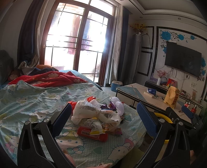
> How far off is the surface at column 129, row 28 from the red foil scrap @ column 91, row 99, in centimetres?
268.7
> The surface at column 80, row 113 further away than the red foil scrap @ column 91, row 99?
no
> Please tell me the depth of the crumpled white plastic bag @ column 90, row 111 as seen from the camera. Measure in centimetres.
23.9
> Range to the surface at column 93, row 99, in centimetres?
33.7
> The surface at column 143, row 95 — depth, in centimetres?
99.5
> Give the depth of the pale blue cartoon-cat bedsheet @ column 38, row 103 relative to the camera. Measure in centimetres.
28.6
> Checking: how far is the flat red wrapper @ column 100, row 137 from my camera right now, in centimetres?
19.6
> How far away from the viewer does the surface at column 129, row 28 sit, in centimetres?
209.4
